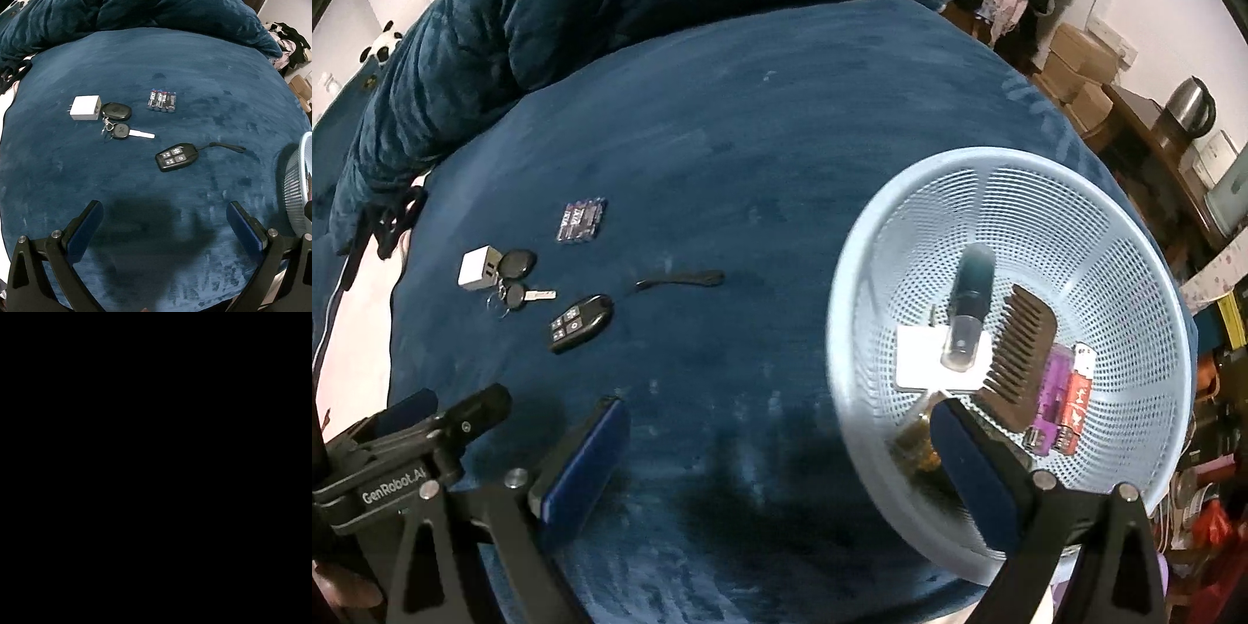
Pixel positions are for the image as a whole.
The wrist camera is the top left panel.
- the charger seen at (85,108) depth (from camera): 216 mm
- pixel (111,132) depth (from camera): 222 mm
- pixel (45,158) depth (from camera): 200 mm
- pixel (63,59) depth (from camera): 317 mm
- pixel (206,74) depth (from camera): 315 mm
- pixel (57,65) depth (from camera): 306 mm
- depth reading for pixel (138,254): 161 mm
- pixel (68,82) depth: 273 mm
